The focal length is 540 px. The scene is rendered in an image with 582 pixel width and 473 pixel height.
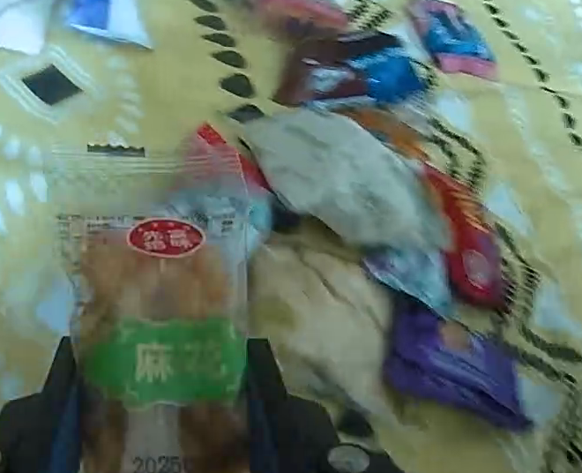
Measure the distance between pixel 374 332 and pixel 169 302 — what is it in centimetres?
12.0

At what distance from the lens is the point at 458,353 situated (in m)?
0.218

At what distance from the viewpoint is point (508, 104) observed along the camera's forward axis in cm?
39.5

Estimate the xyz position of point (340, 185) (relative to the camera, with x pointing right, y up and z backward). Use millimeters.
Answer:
(21, 20, -221)

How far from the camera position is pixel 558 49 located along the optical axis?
20.54 inches

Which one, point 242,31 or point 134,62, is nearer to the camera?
point 134,62

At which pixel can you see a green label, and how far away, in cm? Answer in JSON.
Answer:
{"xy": [161, 372], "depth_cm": 10.0}

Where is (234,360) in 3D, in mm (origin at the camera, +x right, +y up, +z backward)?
(-11, -24, -105)

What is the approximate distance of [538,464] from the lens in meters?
0.213

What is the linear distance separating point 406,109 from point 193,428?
24.3cm

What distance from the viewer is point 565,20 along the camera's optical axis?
22.43 inches

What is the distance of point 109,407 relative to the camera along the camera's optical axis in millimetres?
96

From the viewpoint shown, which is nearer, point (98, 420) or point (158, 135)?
point (98, 420)

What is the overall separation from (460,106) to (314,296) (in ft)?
0.717

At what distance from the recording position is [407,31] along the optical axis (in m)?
0.389

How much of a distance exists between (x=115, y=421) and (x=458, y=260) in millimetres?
186

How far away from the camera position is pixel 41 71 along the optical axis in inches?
7.89

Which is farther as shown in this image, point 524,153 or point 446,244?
point 524,153
